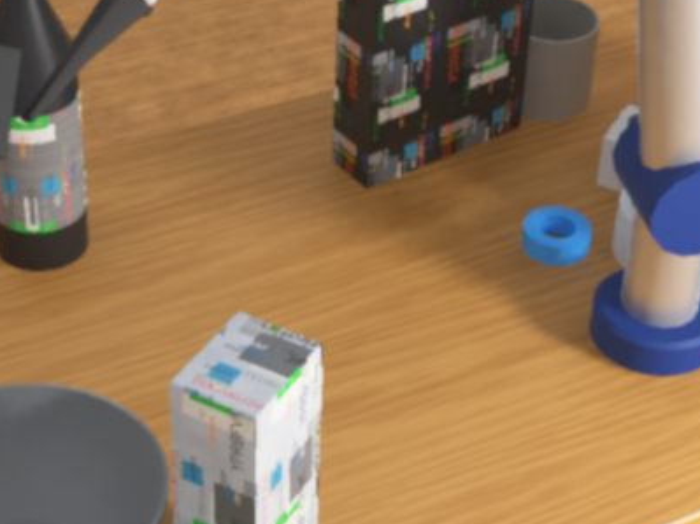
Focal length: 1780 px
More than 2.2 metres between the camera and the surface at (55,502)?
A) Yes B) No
B
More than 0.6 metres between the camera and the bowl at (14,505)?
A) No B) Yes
B
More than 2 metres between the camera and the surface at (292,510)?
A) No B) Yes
A
